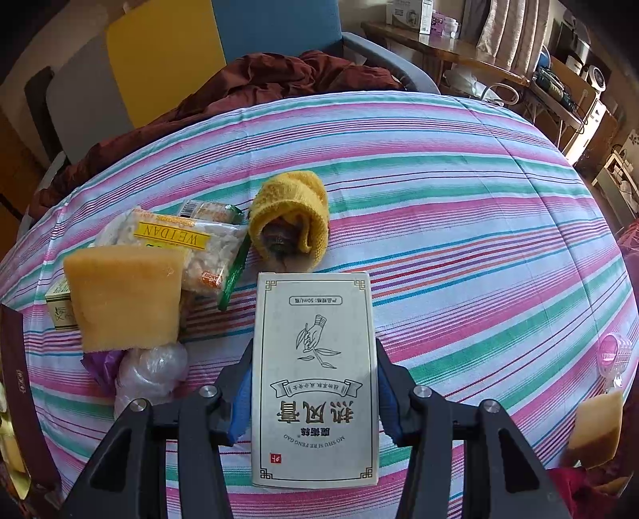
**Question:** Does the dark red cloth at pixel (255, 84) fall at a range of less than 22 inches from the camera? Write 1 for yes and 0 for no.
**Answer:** 1

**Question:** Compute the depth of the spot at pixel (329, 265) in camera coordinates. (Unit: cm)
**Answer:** It's roughly 16.7 centimetres from the lens.

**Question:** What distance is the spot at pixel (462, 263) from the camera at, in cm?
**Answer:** Roughly 16.1 centimetres from the viewpoint.

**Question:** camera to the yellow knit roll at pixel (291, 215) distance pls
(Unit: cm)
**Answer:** Its depth is about 11.9 centimetres.

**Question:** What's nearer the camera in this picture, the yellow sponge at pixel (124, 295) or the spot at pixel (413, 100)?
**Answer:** That's the yellow sponge at pixel (124, 295).

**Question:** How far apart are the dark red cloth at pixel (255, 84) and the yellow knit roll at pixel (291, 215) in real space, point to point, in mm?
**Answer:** ~426 millimetres

